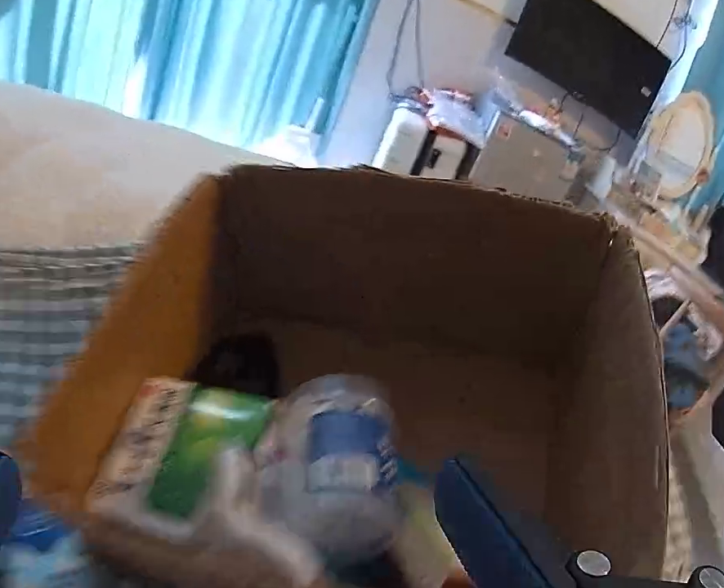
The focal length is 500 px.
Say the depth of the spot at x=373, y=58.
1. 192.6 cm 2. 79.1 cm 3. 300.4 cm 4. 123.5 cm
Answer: 1. 192.6 cm
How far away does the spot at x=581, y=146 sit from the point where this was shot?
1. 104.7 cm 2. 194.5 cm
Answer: 2. 194.5 cm
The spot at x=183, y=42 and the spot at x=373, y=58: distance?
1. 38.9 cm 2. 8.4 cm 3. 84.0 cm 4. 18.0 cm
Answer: 3. 84.0 cm
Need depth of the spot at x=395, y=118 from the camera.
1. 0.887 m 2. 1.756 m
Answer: 2. 1.756 m
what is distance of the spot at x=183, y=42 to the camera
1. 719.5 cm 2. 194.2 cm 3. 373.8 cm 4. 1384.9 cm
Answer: 2. 194.2 cm
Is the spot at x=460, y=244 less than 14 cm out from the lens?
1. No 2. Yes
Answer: 1. No
